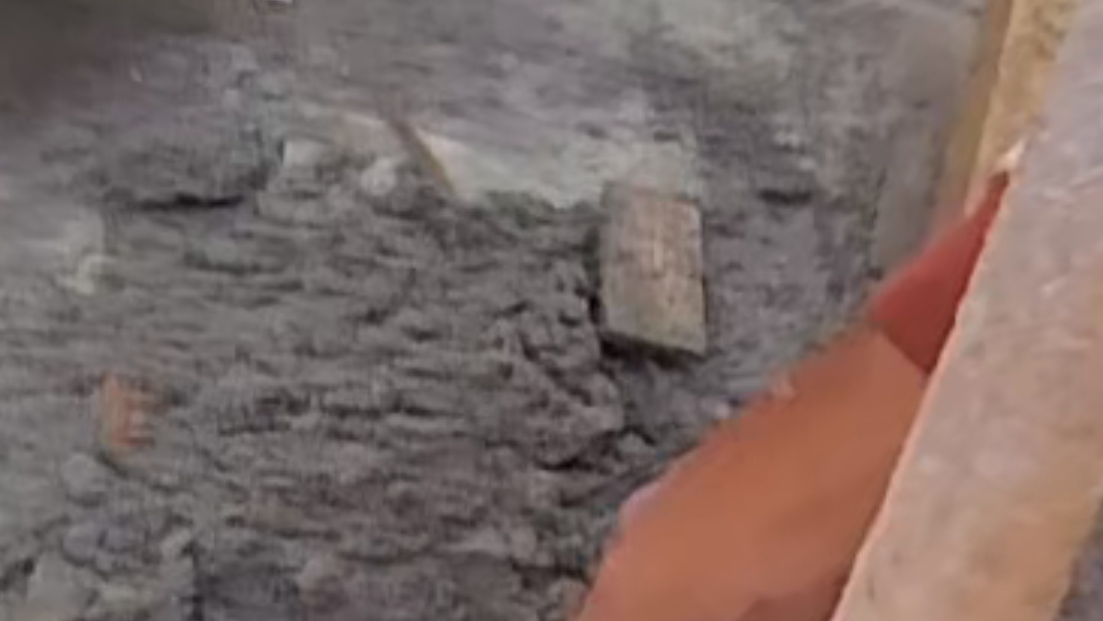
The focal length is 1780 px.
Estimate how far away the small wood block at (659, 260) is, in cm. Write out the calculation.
Opposite edges: (649, 185), (653, 353)
Actual span ≈ 6.0 cm
Apparent span = √((653 − 649)² + (353 − 185)²) = 168 px
Distance = focal length × actual span ÷ apparent span = 1780 × 6.0 ÷ 168 = 63.6 cm
